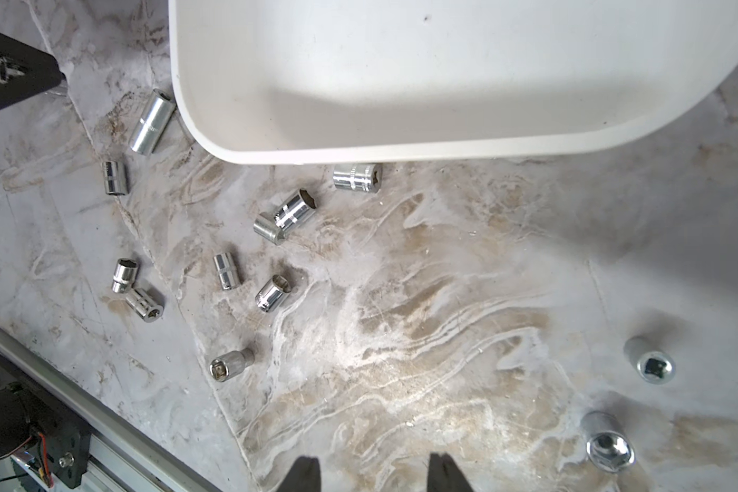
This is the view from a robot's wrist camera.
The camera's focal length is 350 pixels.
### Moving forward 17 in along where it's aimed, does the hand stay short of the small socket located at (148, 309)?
No

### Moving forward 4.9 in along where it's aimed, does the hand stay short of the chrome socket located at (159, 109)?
Yes

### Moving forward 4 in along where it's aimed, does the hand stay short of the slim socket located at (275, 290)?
Yes

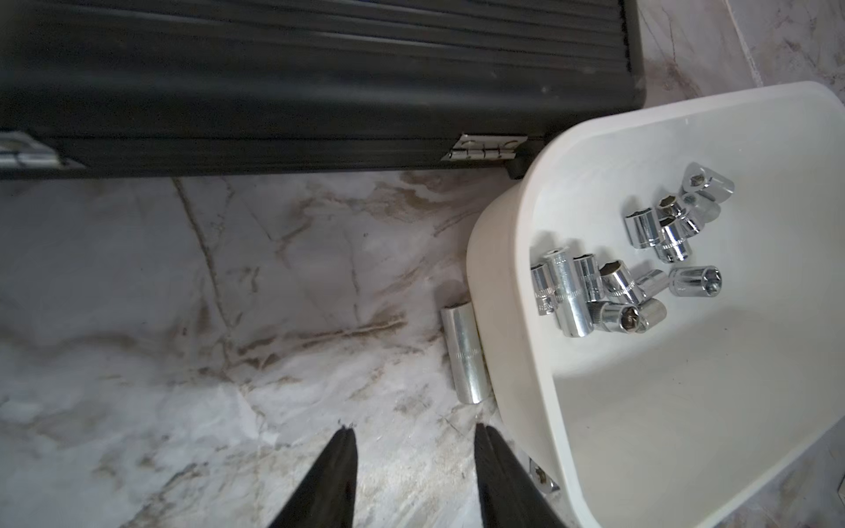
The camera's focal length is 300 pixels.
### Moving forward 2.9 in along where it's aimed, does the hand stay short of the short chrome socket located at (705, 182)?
Yes

